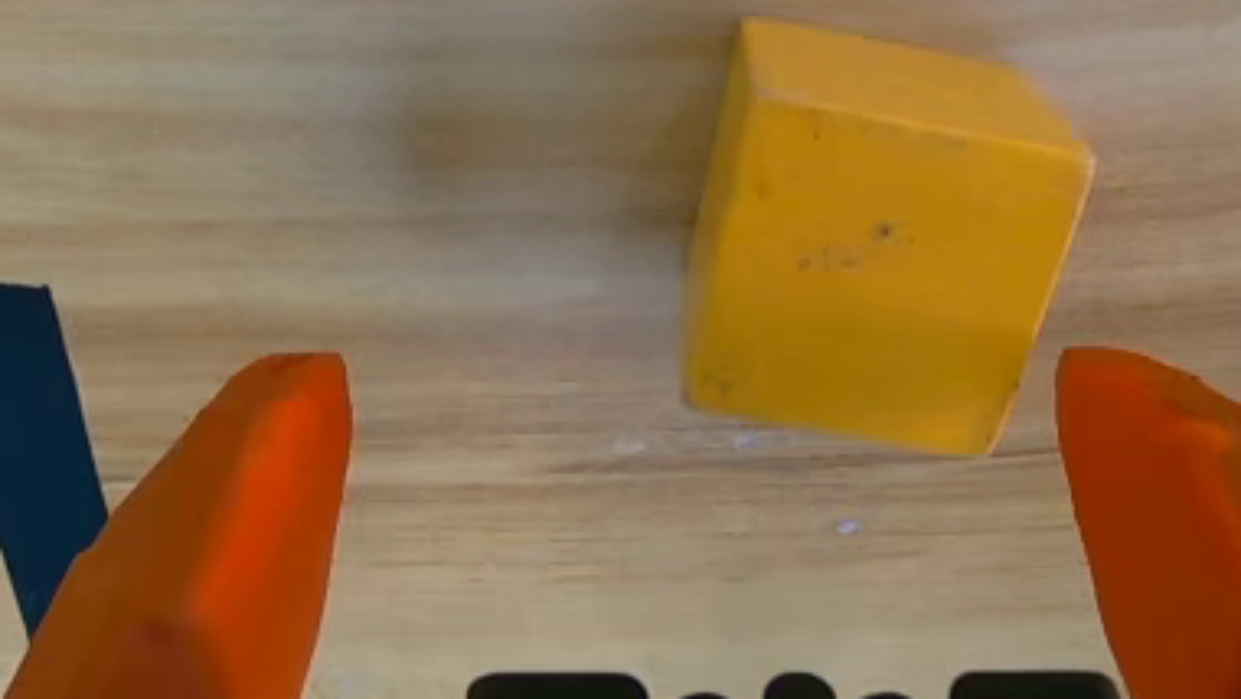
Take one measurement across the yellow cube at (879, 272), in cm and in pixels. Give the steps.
Physical size ≈ 5.0 cm
Endpoints: (848, 436), (922, 51)
Size in pixels = √((922 - 848)² + (436 - 51)²) = 392 px
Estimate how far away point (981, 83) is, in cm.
16.2
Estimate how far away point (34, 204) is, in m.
0.19
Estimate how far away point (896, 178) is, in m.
0.14
